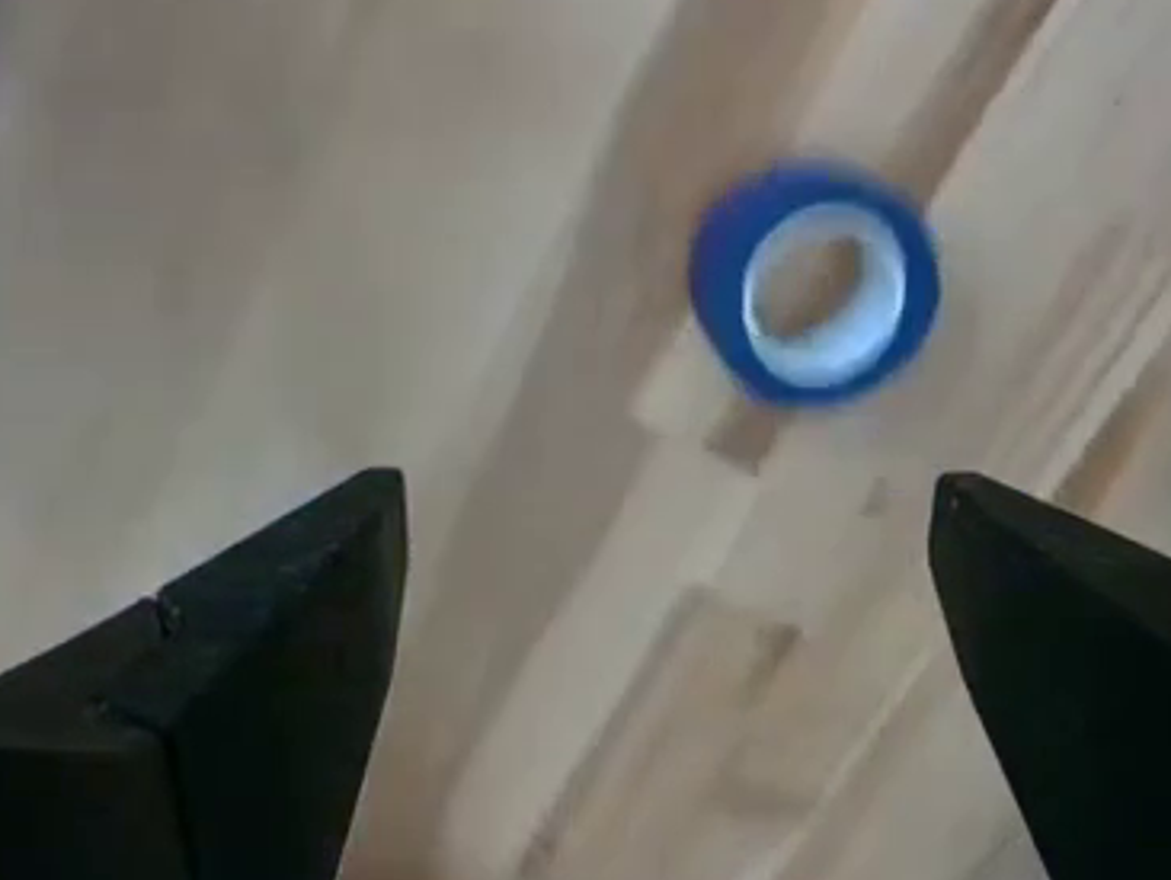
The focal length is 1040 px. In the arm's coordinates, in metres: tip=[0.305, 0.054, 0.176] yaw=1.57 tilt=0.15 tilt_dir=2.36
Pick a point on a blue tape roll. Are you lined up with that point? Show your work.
Blue tape roll: at (811, 203)
Where the gripper would land: (549, 276)
Offset right in the image ≈ 0.062 m
Offset up in the image ≈ 0.020 m
Image right, in the arm's axes = (cos(yaw), sin(yaw)) = (cos(1.57), sin(1.57)) = (0.001, 1.000)
Image up, in the arm's axes = (-sin(yaw), cos(yaw)) = (-1.000, 0.001)
Move = offset right * image right + offset up * image up = 0.062 * (0.001, 1.000) + 0.020 * (-1.000, 0.001) = (-0.020, 0.062) m
Target = tip + move = (0.305, 0.054) + (-0.020, 0.062) = (0.285, 0.116) m
Length of the move = sqrt((-0.020)^2 + 0.062^2) = 0.065 m
Lined up (within 0.02 m)? 0.065 >= 0.02, so no
